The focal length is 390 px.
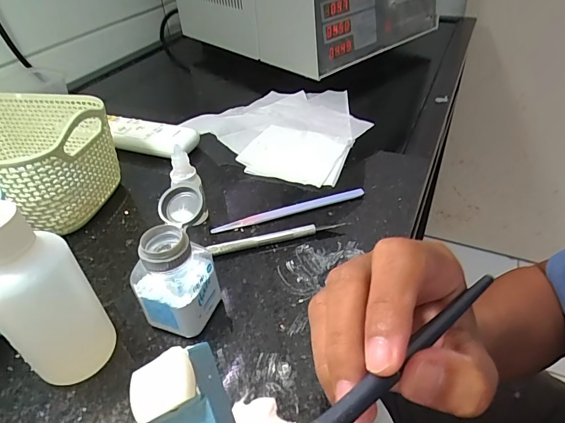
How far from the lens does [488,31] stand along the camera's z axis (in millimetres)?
940

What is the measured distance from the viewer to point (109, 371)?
0.243 meters

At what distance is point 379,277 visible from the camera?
0.148 meters

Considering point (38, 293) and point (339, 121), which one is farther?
point (339, 121)

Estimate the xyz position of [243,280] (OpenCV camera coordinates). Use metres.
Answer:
(-0.029, 0.052, 0.295)

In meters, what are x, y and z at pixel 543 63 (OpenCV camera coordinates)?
(0.646, -0.368, 0.974)

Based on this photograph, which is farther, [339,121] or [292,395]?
[339,121]

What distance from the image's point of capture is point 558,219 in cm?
113.8

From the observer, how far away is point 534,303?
33.1 cm

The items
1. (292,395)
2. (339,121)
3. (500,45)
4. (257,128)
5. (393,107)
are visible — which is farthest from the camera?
(500,45)

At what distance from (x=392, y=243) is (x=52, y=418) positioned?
0.704ft

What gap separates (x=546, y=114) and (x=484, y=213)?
0.338m

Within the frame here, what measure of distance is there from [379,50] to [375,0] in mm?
74

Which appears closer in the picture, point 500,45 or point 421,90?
point 421,90

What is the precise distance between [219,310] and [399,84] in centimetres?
59.0

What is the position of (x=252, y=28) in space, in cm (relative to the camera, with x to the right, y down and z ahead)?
(-5.4, -33.0, 71.0)

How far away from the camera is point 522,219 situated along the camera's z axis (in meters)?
1.187

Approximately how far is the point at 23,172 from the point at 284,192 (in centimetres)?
20.9

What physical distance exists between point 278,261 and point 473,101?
0.934m

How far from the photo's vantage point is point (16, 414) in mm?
227

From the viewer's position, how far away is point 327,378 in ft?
0.502

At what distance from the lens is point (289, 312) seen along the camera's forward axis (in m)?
0.270

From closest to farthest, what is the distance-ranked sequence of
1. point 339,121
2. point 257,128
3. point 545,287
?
point 545,287 < point 257,128 < point 339,121
